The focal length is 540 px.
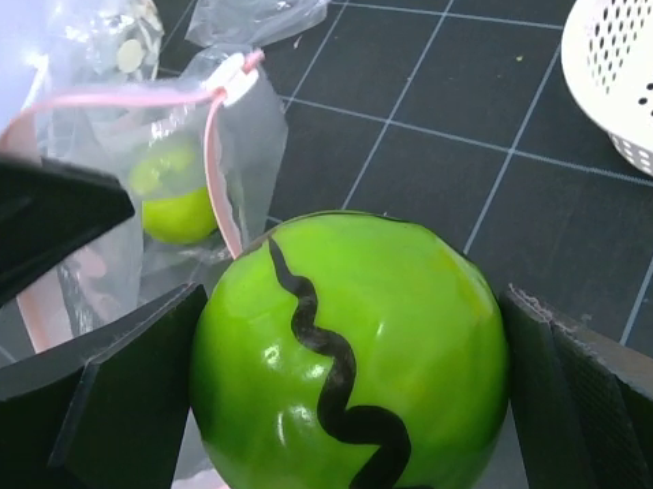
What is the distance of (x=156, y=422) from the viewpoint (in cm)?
11.6

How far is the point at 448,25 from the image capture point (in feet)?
1.420

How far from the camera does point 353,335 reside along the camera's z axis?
105 millimetres

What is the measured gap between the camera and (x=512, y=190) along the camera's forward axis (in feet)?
1.170

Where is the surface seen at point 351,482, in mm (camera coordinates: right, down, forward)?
(5, 47, 106)

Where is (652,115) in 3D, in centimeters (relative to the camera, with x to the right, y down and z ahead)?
(21.1, -8.3, 32.9)

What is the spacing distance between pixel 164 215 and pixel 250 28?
0.218 metres

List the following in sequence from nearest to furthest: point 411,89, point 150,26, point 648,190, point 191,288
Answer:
point 191,288 < point 648,190 < point 411,89 < point 150,26

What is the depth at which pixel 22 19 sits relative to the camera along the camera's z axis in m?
0.642

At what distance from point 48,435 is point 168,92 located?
0.119m

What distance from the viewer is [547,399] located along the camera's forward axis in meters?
0.110

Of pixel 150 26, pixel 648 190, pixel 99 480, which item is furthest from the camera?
pixel 150 26

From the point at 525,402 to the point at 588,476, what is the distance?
35 millimetres

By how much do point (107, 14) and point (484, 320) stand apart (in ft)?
1.736

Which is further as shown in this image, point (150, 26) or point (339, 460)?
point (150, 26)

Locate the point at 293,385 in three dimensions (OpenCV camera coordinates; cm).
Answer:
(-0.6, 2.7, 10.4)

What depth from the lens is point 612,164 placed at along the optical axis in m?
0.332

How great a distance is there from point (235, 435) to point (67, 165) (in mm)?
126

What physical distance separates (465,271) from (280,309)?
0.044 meters

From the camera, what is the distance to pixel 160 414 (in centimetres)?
11.8

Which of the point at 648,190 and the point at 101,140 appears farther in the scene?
the point at 648,190

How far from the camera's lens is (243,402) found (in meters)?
0.108

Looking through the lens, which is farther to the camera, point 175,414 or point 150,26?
point 150,26
